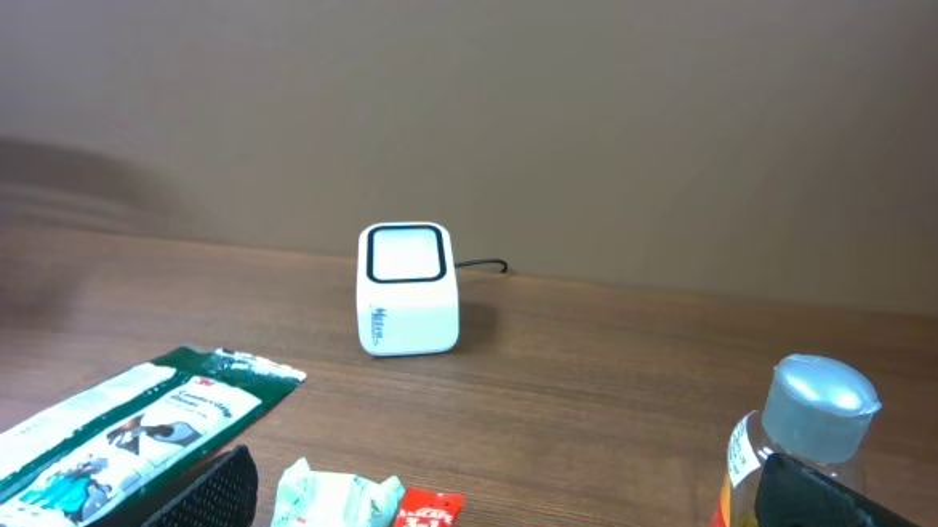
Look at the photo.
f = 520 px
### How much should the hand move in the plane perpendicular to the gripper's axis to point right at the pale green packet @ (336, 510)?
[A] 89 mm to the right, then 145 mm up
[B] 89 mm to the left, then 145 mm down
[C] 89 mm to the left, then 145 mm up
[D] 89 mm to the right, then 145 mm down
B

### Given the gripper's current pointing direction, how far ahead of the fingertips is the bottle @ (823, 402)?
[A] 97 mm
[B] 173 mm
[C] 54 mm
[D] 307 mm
C

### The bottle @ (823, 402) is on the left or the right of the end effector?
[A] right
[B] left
A

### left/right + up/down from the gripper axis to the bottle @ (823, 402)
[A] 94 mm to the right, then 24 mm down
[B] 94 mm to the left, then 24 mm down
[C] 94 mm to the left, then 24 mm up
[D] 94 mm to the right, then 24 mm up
A

